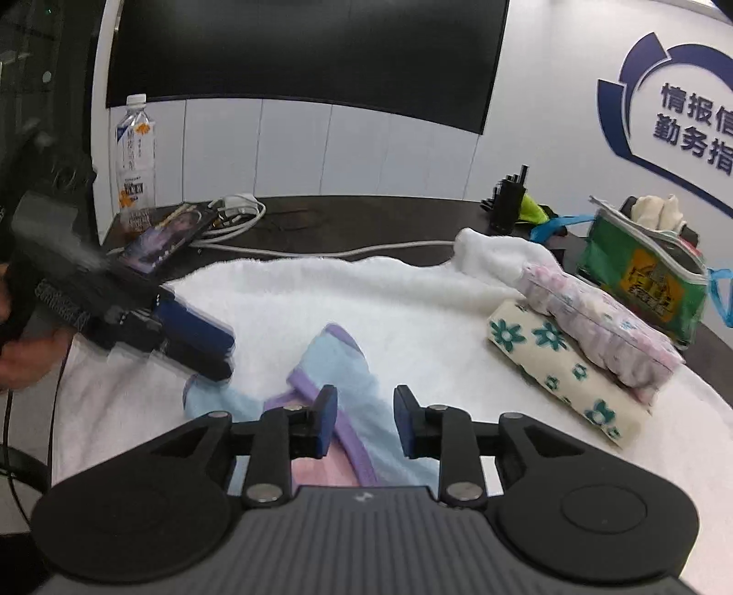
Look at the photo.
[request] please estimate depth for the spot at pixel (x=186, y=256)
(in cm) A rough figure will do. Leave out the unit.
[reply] 39
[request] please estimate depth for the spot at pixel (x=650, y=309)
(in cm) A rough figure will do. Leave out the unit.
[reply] 45
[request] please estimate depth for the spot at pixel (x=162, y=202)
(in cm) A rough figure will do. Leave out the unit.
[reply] 154
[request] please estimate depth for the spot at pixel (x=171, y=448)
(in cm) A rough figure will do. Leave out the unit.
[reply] 7
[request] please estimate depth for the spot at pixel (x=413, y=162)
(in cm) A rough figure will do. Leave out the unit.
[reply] 214
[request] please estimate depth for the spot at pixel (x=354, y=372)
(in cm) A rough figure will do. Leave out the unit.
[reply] 24
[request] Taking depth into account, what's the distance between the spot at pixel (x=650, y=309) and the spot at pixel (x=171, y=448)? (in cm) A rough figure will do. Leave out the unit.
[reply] 67
